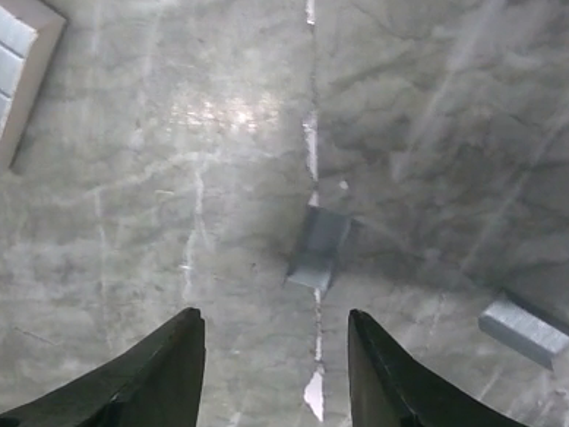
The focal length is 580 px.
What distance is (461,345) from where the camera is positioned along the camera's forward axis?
0.171m

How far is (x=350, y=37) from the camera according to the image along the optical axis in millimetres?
139

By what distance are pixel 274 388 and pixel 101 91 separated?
0.110 m

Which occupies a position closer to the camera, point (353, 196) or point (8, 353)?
point (353, 196)

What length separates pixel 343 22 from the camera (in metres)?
0.138

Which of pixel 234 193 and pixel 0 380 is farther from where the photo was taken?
pixel 0 380

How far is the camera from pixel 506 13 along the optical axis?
12.9 cm

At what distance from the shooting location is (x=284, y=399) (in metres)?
0.196

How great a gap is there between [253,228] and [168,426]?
71 mm

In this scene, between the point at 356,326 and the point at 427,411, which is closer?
the point at 427,411

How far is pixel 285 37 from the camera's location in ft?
0.466

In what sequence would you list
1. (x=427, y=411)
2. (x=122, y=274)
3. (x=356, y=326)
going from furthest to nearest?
(x=122, y=274) > (x=356, y=326) > (x=427, y=411)

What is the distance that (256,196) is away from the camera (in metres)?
0.163

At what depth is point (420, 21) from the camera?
134mm

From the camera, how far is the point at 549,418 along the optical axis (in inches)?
6.95

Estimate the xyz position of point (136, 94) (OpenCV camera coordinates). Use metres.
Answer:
(-0.040, -0.032, 0.157)

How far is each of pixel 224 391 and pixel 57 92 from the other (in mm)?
112

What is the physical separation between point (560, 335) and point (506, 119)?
0.214ft

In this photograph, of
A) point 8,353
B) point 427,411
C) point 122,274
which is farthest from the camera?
point 8,353

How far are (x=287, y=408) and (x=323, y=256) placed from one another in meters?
0.065

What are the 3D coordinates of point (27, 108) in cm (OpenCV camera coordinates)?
(-7.2, -2.9, 16.3)

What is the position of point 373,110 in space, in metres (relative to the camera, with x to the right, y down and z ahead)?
(0.022, -0.026, 0.145)

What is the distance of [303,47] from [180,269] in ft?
0.258
